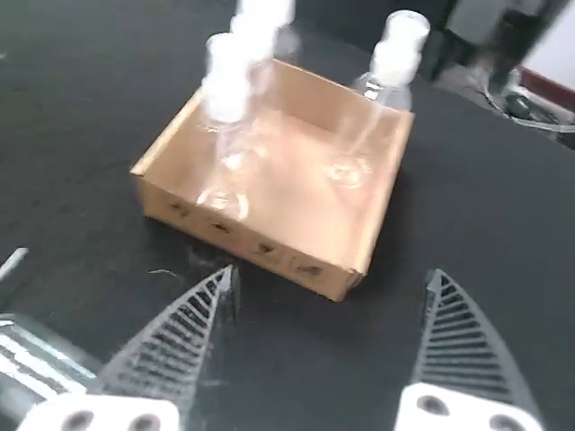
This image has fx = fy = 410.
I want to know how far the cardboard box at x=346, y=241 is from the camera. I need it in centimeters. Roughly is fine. Approx. 31 cm.
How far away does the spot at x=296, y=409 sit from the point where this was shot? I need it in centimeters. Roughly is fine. Approx. 25 cm.
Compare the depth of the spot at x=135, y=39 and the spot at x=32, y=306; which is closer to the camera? The spot at x=32, y=306.
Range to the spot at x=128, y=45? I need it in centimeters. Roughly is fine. Approx. 38 cm.
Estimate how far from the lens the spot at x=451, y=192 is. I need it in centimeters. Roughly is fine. Approx. 35 cm.
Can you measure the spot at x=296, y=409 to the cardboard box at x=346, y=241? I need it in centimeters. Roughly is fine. Approx. 12 cm.
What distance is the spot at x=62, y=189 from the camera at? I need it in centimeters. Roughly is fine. Approx. 30 cm.
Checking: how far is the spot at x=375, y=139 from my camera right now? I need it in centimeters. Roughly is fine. Approx. 33 cm.
